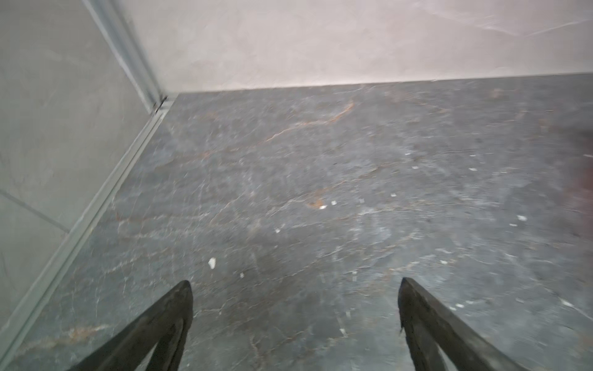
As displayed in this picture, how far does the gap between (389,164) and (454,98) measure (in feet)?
0.762

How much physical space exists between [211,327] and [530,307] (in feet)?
0.891

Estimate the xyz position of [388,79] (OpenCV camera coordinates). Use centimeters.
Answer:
(19.8, -20.0, 44.2)

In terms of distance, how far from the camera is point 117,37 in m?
0.357

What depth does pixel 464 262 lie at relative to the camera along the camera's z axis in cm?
20.1

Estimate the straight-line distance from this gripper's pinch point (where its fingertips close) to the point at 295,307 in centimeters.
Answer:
10.5

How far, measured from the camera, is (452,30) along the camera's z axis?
1.282 feet

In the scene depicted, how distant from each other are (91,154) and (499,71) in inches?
30.13

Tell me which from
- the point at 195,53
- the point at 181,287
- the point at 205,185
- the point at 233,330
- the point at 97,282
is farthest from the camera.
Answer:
the point at 195,53

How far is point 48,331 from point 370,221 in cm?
31.4

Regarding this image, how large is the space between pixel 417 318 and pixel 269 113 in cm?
35.4

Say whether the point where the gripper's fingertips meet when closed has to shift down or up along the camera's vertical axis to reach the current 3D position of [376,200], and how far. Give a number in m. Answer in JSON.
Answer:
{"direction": "up", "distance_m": 0.027}

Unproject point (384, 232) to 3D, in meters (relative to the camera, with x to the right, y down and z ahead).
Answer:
(0.096, 0.053, 0.224)

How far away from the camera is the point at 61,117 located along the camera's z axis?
10.89 inches

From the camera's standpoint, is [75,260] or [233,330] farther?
[75,260]

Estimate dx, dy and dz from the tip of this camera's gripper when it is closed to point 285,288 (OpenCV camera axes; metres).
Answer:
(-0.009, 0.044, 0.100)

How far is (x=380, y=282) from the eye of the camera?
19.4 cm

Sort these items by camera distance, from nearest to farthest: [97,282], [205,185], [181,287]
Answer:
1. [181,287]
2. [97,282]
3. [205,185]

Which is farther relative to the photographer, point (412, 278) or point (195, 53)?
point (195, 53)

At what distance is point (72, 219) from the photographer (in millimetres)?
269

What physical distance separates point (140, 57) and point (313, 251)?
1.520 ft

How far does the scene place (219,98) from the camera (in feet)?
1.390

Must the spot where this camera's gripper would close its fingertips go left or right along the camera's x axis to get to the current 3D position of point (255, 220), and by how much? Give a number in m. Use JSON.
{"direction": "left", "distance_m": 0.046}

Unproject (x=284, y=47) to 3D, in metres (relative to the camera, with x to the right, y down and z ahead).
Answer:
(-0.023, -0.240, 0.402)

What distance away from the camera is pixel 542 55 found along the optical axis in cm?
42.2

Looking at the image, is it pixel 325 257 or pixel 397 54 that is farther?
pixel 397 54

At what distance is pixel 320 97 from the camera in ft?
1.340
